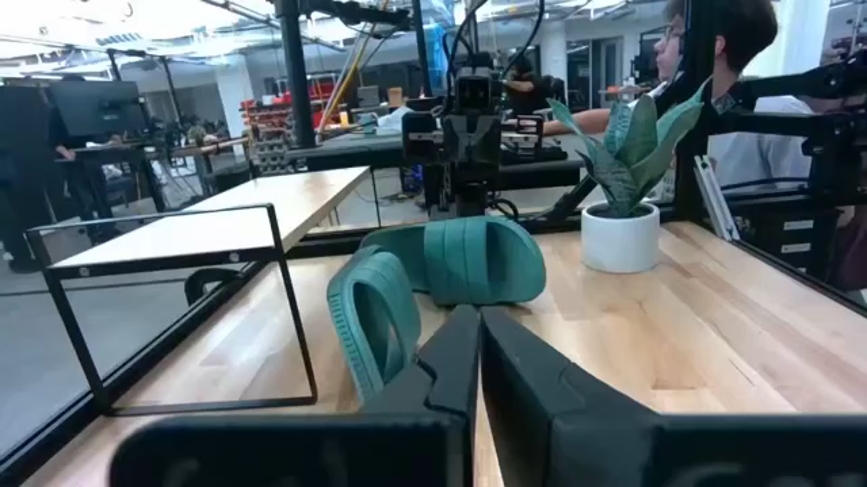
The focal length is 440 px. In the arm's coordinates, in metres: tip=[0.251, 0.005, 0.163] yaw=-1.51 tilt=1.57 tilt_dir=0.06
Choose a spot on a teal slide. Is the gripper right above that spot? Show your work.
Teal slide: at (470, 257)
Spot straight below the gripper: below the image
Gap right in the image ~ 0.010 m
Gap up in the image ~ 0.317 m
Image right, in the arm's axes = (cos(yaw), sin(yaw)) = (cos(-1.51), sin(-1.51)) = (0.061, -0.998)
Image up, in the arm's axes = (-sin(yaw), cos(yaw)) = (0.998, 0.061)
Move = gap right * image right + gap up * image up = 0.010 * (0.061, -0.998) + 0.317 * (0.998, 0.061) = (0.317, 0.009) m
Target = tip + move = (0.251, 0.005) + (0.317, 0.009) = (0.568, 0.014) m
Distance to move = sqrt(0.317**2 + 0.009**2) = 0.317 m
Lined up (within 0.02 m)? 0.317 >= 0.02, so no
